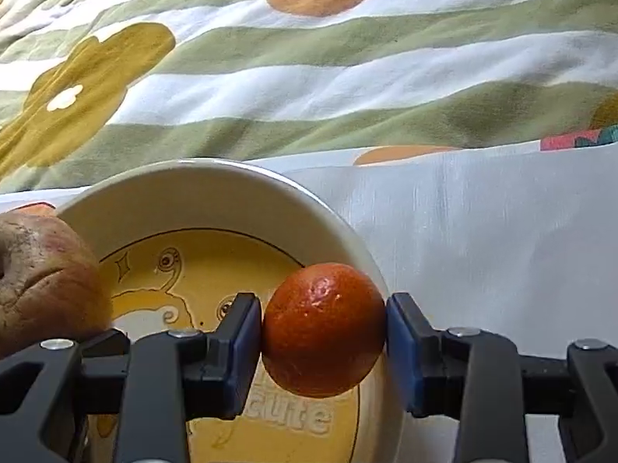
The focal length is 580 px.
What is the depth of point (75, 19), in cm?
84.5
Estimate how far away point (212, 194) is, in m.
0.24
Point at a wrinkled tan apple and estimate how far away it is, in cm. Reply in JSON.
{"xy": [19, 282], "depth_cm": 16.8}
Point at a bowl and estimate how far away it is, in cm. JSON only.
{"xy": [187, 233], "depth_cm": 25.4}
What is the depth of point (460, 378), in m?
0.10
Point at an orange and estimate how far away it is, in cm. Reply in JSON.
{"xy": [325, 314], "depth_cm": 13.3}
